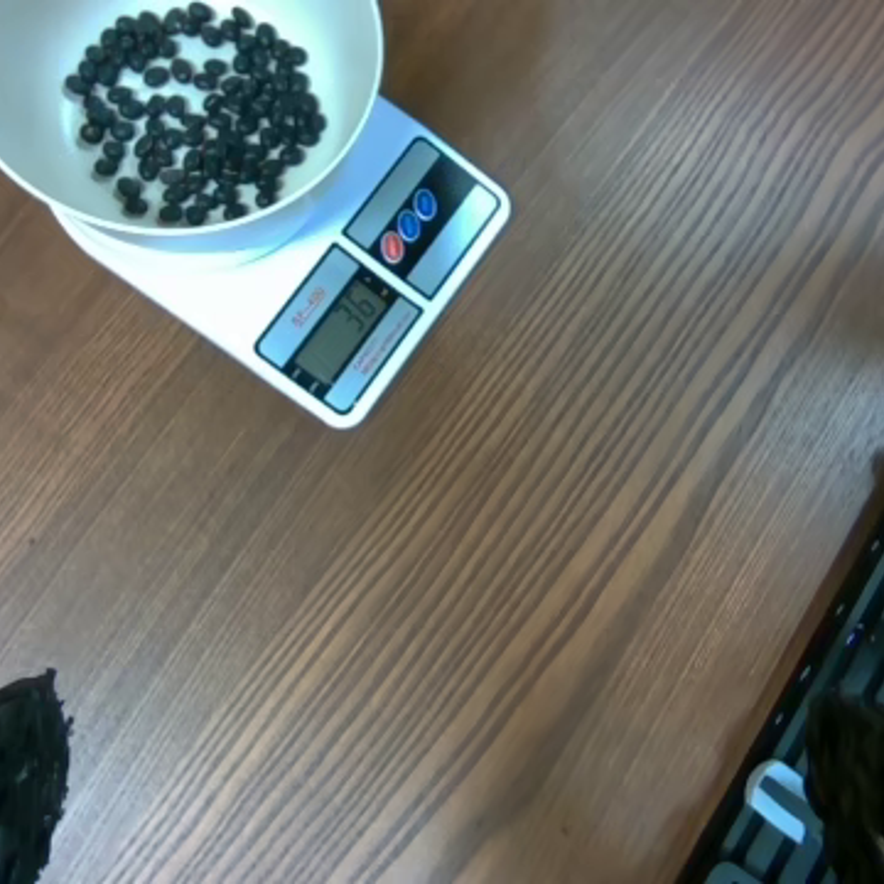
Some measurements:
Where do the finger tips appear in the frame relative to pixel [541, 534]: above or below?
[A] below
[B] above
A
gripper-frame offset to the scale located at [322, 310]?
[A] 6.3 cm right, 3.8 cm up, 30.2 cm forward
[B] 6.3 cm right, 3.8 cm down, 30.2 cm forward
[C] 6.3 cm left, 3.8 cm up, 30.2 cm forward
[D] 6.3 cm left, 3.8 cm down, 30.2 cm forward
D
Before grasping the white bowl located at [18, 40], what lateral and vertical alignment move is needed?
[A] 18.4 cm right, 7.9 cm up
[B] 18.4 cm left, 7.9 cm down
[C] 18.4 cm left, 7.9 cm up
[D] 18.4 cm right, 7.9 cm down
C
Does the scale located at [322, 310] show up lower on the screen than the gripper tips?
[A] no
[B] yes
A
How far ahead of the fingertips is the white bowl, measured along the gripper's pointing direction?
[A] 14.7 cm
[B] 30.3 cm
B
